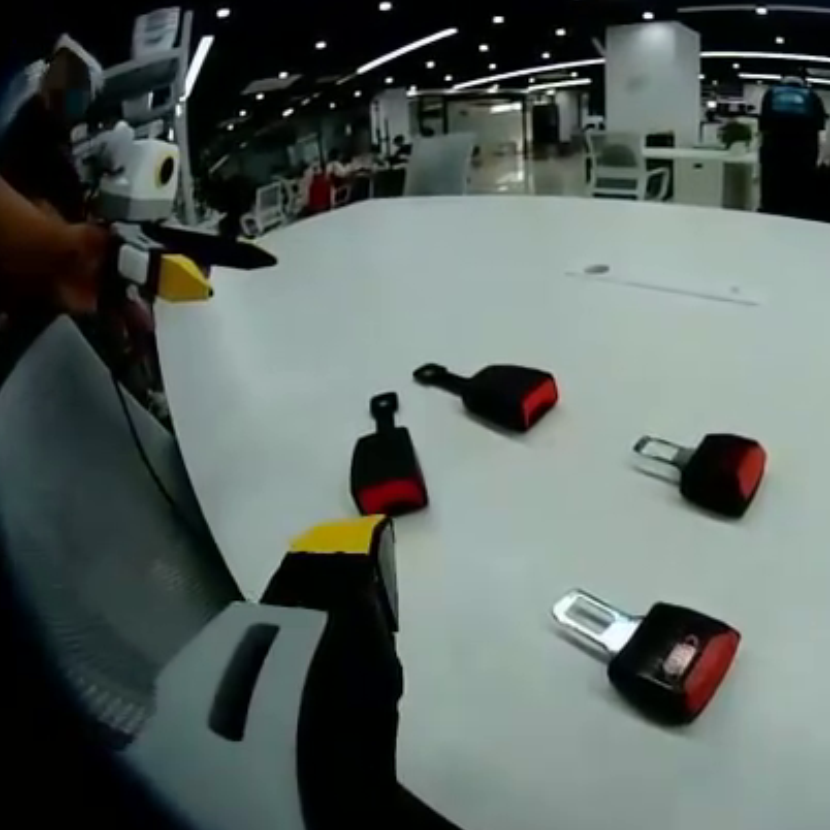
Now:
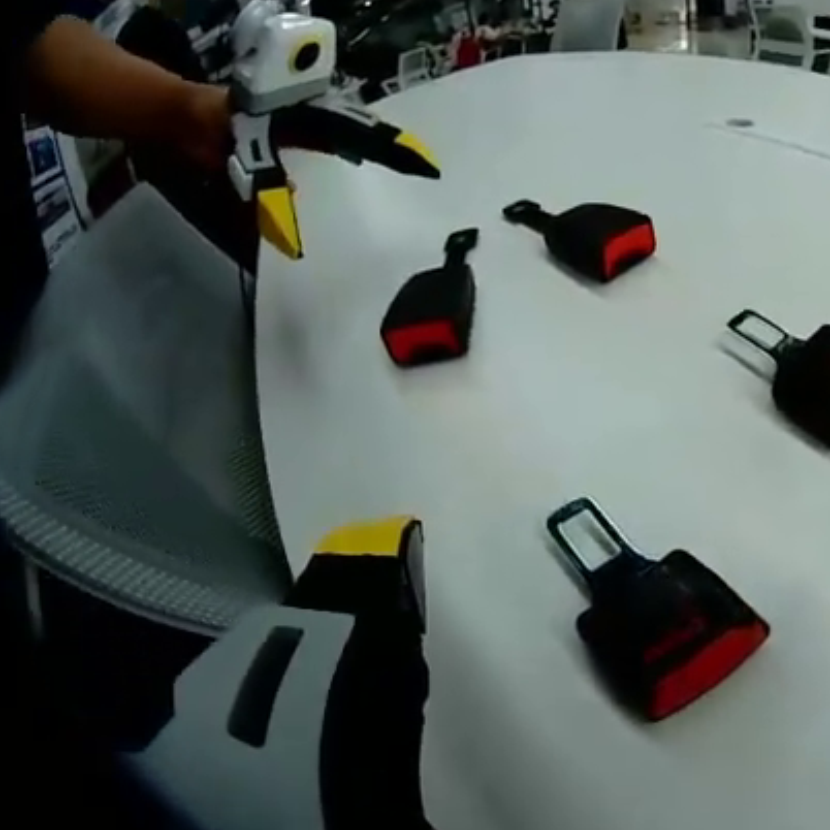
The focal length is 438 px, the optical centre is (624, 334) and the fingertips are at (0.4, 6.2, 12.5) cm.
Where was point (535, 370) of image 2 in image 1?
[491, 509]
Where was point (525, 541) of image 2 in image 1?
[537, 633]
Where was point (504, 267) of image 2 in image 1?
[431, 426]
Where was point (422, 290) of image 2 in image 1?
[373, 453]
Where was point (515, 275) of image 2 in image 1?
[443, 433]
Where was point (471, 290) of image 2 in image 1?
[413, 449]
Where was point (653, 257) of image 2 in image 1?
[557, 404]
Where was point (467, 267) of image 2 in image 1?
[404, 429]
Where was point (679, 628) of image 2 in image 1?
[682, 645]
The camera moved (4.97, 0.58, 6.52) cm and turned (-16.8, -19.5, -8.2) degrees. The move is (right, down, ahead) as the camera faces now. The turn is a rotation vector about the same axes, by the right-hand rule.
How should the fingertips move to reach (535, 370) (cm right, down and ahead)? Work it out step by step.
In image 1: (491, 509)
Lens distortion: too large to triangulate
Depth by eye ≈ 24.2 cm
Right of the camera = (x - centre x) × depth / focal length = (535 - 624) × 24.2 / 438 = -4.9 cm
Down from the camera = (y - centre y) × depth / focal length = (370 - 334) × 24.2 / 438 = 2.0 cm
Offset = (right, down, depth) - fingertips = (-4.9, 2.0, 24.2) - (0.4, 6.2, 12.5) = (-5.3, -4.2, 11.7) cm
Between the fingers? no
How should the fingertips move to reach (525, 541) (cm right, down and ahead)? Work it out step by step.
In image 1: (537, 633)
Lens distortion: too large to triangulate
Depth by eye ≈ 16.8 cm
Right of the camera ≈ -4.2 cm
Down from the camera ≈ 8.9 cm
Offset = (right, down, depth) - fingertips = (-4.2, 8.9, 16.8) - (0.4, 6.2, 12.5) = (-4.6, 2.7, 4.3) cm
Between the fingers? no
